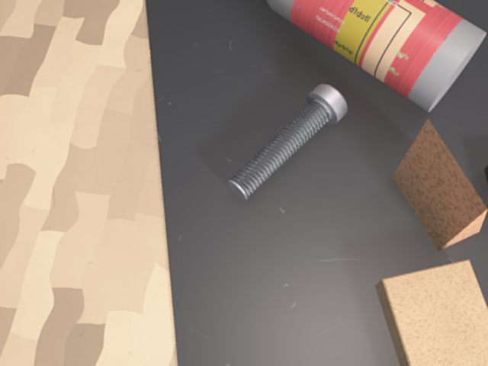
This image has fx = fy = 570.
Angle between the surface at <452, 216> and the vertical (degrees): 0
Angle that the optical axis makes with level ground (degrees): 68
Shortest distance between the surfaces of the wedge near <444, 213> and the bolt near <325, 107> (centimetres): 4.6
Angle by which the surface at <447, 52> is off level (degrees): 24
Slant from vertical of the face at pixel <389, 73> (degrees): 4
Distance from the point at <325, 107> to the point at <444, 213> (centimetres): 9.5
